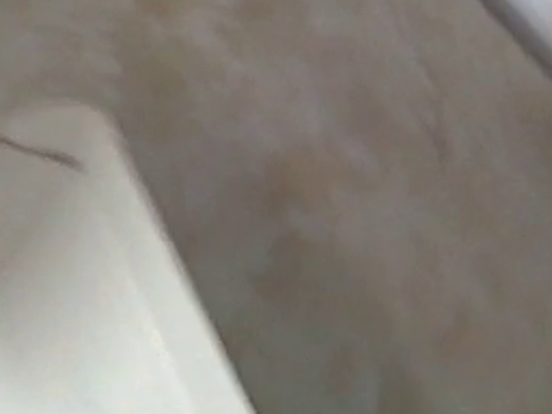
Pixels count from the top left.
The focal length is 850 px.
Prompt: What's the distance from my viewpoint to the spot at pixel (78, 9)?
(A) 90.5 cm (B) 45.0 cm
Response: B

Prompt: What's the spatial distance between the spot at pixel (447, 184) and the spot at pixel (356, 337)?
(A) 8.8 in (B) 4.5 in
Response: B

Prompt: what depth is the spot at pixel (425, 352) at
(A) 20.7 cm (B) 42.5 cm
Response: B

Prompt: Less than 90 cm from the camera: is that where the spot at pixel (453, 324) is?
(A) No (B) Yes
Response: B

